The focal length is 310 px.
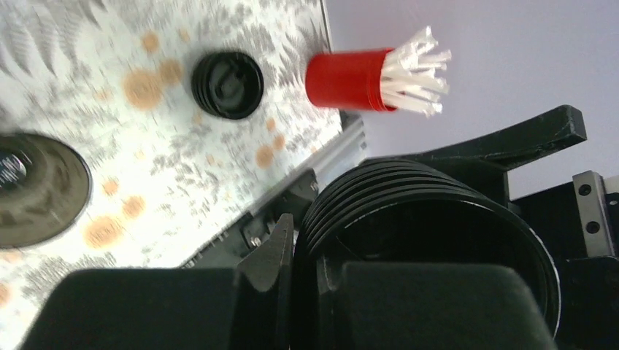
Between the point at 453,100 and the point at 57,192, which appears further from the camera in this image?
the point at 453,100

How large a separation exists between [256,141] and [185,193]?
14.6cm

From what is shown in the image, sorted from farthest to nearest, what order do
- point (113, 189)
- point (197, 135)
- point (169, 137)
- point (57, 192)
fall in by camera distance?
point (197, 135)
point (169, 137)
point (113, 189)
point (57, 192)

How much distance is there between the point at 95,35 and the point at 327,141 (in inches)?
17.62

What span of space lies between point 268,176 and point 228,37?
0.232 meters

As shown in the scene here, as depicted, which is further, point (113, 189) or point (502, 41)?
point (502, 41)

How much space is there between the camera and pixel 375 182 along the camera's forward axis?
0.117 meters

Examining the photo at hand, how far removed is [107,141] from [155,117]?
0.203 feet

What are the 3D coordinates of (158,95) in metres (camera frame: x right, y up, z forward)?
(-0.186, 0.102, 0.381)

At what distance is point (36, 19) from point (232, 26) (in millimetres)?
222

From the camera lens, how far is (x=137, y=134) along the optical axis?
1.216 ft

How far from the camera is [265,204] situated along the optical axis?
22.11 inches

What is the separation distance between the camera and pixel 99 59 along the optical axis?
0.326m

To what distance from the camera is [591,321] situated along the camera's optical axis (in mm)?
135

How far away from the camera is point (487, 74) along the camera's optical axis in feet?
1.814

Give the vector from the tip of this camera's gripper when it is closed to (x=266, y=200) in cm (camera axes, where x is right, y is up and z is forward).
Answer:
(-7.8, -2.2, 41.4)

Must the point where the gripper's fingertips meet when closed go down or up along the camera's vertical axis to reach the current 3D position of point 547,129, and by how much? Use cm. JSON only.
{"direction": "up", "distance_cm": 4.6}

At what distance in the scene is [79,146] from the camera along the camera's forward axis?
327mm

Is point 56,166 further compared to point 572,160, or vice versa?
point 572,160

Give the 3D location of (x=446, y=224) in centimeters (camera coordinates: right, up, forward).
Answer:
(6.1, -2.1, 14.0)

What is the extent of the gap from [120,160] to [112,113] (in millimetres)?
54

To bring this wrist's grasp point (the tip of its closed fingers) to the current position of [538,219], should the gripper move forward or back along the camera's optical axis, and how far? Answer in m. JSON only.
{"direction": "forward", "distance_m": 0.036}

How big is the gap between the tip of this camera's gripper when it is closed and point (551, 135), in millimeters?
140

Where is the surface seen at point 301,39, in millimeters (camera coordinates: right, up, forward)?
(-16, 246, 555)

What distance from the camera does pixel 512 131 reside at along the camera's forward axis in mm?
184

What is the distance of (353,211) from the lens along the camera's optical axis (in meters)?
0.103

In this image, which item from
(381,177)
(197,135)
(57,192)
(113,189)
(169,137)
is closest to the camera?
(381,177)
